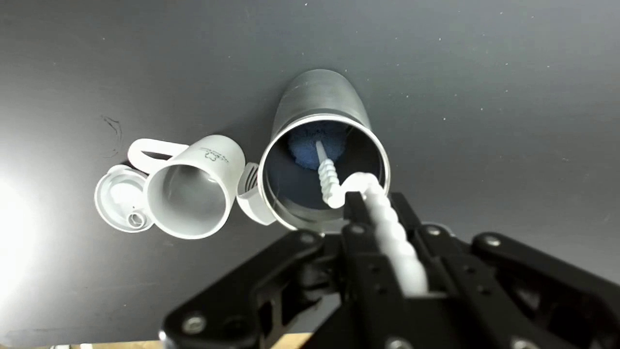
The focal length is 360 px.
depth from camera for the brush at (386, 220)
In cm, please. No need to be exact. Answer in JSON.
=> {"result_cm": 14}
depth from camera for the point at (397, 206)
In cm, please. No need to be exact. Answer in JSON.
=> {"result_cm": 15}
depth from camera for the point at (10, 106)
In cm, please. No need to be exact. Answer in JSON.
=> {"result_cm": 44}
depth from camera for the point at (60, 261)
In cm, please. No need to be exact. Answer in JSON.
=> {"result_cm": 53}
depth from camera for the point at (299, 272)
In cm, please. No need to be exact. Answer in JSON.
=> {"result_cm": 11}
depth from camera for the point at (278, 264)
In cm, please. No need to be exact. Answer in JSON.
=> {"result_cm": 11}
